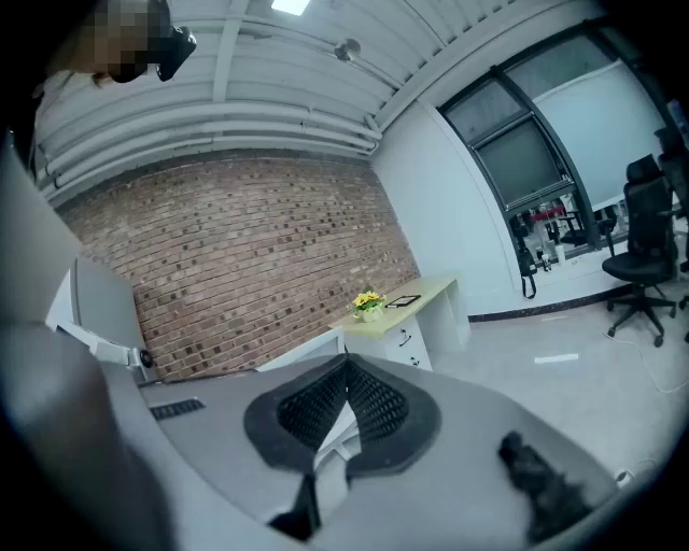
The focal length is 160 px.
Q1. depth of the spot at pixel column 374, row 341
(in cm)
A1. 87.6 cm

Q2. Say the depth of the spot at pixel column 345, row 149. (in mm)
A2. 1742 mm

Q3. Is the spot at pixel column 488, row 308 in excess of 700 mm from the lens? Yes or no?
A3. yes

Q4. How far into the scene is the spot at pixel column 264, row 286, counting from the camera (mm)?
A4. 1083 mm

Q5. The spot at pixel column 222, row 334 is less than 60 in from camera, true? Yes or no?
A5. yes

